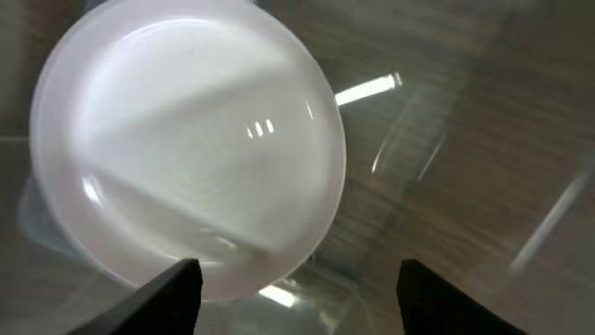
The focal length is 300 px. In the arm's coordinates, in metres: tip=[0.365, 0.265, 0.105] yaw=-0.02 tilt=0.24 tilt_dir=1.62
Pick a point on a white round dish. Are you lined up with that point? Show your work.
White round dish: at (189, 138)
Spot straight below the gripper: (298, 195)
Error right in the picture ≈ -0.066 m
Error up in the picture ≈ 0.035 m
Picture right, in the arm's axes = (cos(yaw), sin(yaw)) = (cos(-0.02), sin(-0.02)) = (1.000, -0.020)
Picture up, in the arm's axes = (-sin(yaw), cos(yaw)) = (0.020, 1.000)
Move = error right · picture right + error up · picture up = -0.066 · (1.000, -0.020) + 0.035 · (0.020, 1.000) = (-0.065, 0.036) m
Goal = tip + move = (0.365, 0.265) + (-0.065, 0.036) = (0.300, 0.301) m
Distance to move = √((-0.065)² + 0.036²) = 0.074 m
Lined up (within 0.02 m)? 0.074 ≥ 0.02, so no
